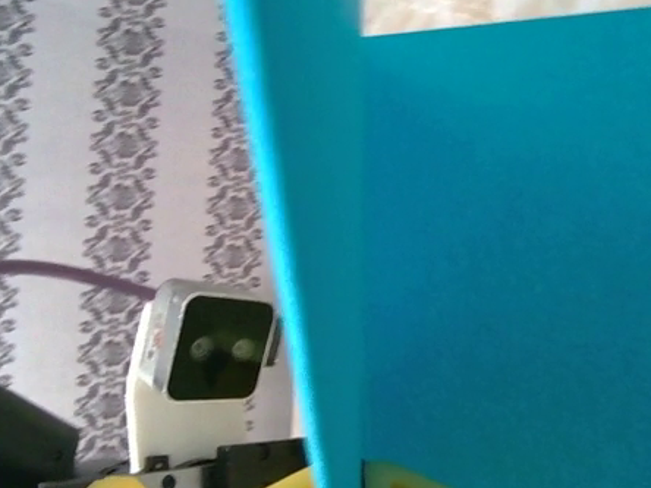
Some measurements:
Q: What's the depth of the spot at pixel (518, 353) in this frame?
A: I'd estimate 11.6 centimeters.
